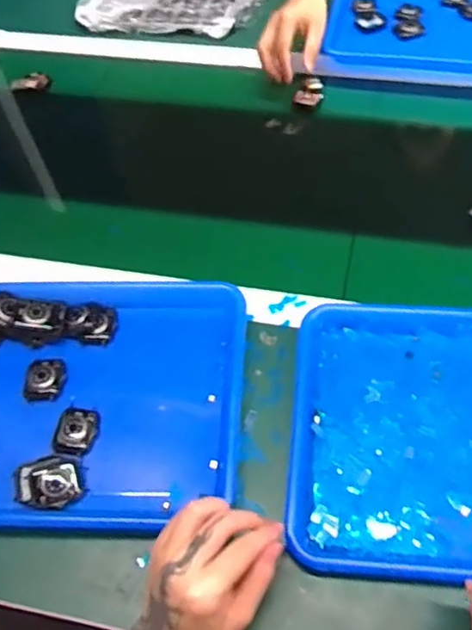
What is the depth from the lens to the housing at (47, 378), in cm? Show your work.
Opposite edges: (24, 380), (65, 380)
Actual span across the view ≈ 4.2 cm
Span in the image = 65 − 24 = 41 px
Focal length ≈ 590 px
Depth = focal length × actual span ÷ span in the image = 590 × 4.2 ÷ 41 = 60.4 cm
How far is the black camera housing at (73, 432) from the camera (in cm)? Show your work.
Opposite edges: (76, 408), (76, 455)
Actual span across the view ≈ 4.6 cm
Span in the image = 455 − 408 = 47 px
Depth = focal length × actual span ÷ span in the image = 590 × 4.6 ÷ 47 = 57.7 cm
